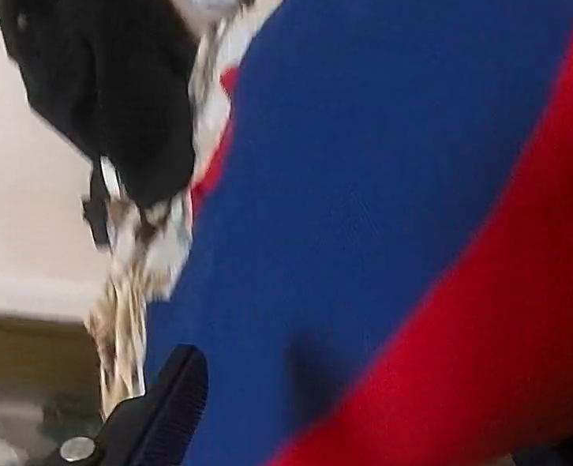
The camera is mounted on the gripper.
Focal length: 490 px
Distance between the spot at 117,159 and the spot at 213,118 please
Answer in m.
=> 0.201 metres.
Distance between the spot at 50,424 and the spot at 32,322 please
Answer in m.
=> 0.302 metres.
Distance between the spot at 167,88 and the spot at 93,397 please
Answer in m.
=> 1.032 metres.
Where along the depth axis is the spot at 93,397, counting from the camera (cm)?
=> 122.2 centimetres.
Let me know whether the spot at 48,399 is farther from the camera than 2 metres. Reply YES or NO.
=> NO.
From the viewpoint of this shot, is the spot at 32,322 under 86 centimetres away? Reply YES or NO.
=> NO.
